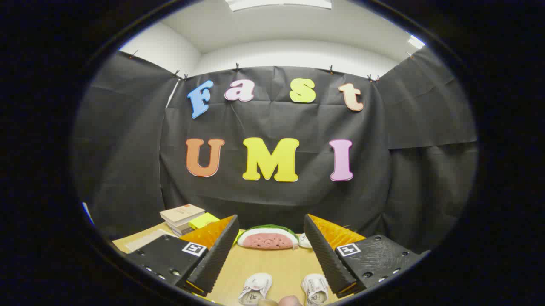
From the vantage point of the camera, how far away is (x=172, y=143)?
0.852 m

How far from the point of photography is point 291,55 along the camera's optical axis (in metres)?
0.956

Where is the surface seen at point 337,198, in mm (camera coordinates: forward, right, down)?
(797, 397, 328)

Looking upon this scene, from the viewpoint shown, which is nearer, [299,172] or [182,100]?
[299,172]

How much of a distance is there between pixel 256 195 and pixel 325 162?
0.483 metres

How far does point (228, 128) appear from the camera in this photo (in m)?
0.873

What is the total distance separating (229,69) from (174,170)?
3.516 ft

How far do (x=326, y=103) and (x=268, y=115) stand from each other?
422 mm

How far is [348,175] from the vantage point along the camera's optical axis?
0.803 metres

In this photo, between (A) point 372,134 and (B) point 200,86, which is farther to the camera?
(B) point 200,86

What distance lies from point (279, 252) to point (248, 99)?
1084 mm

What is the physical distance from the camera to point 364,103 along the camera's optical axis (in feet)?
2.740

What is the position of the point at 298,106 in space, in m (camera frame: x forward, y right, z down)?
(0.862, 0.146, -0.380)

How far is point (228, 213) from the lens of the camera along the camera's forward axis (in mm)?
800

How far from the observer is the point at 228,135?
86.9cm

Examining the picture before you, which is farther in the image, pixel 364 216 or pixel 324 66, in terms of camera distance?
pixel 324 66

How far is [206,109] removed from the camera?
898 millimetres

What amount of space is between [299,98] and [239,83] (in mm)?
490

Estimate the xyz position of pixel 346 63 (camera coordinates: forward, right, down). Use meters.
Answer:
(0.920, 0.707, -1.062)

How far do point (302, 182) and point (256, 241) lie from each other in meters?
0.477

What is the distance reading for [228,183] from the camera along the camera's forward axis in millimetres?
830
